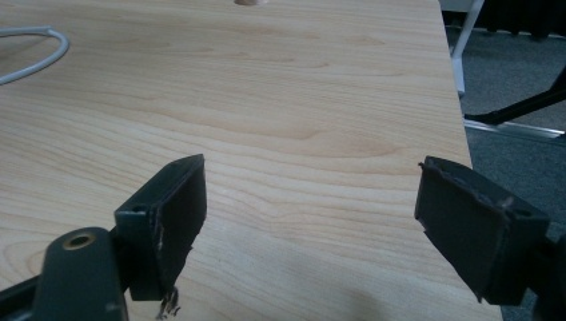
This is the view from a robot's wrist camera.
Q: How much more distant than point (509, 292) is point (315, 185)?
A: It's 9.3 centimetres farther away.
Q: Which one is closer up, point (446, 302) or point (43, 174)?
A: That's point (446, 302).
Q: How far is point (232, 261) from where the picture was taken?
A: Somewhere near 13.0 centimetres.
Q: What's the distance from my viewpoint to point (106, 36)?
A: It's roughly 32.1 centimetres from the lens.
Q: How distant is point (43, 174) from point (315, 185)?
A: About 16.0 centimetres, straight-line.
